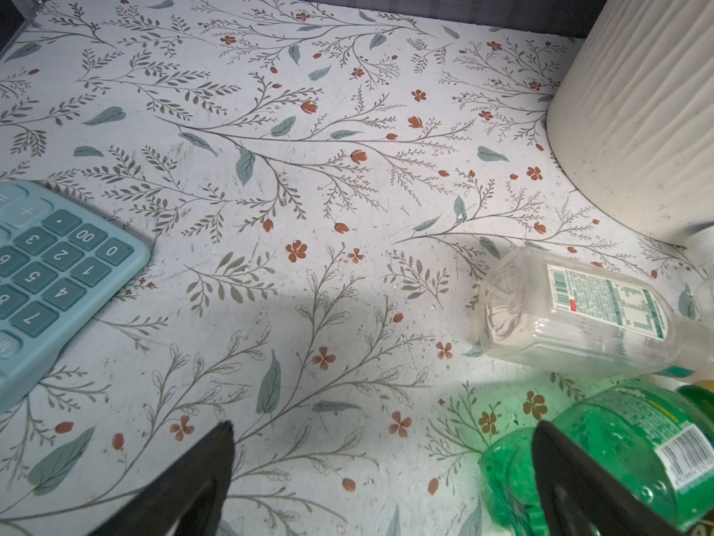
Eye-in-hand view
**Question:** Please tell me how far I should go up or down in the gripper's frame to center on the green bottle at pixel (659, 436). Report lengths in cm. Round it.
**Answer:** 4 centimeters down

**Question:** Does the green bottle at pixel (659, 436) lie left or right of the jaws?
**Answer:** right

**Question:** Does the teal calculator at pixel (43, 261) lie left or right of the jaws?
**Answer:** left

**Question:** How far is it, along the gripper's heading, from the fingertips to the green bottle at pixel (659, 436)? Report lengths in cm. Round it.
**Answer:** around 3 centimeters

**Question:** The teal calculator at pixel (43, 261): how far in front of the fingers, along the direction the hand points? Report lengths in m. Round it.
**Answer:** around 0.11 meters

